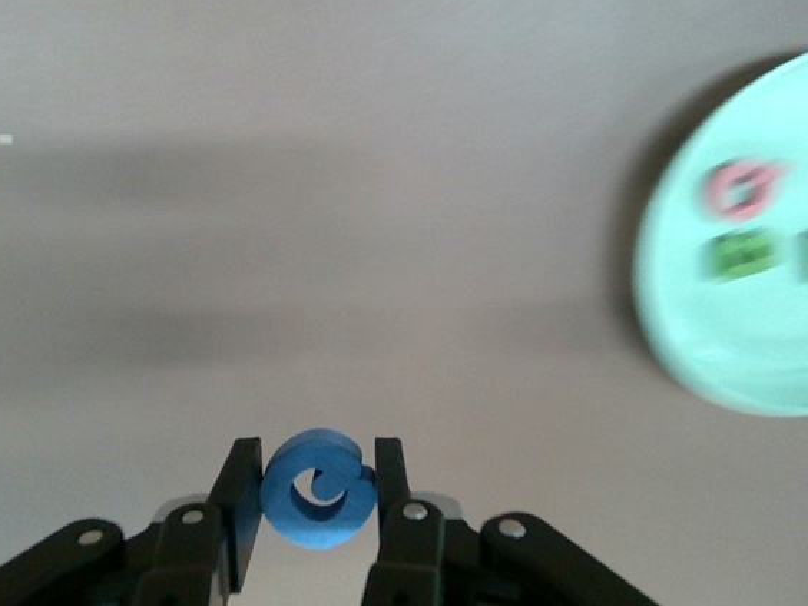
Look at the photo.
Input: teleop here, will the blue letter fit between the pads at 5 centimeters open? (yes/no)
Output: yes
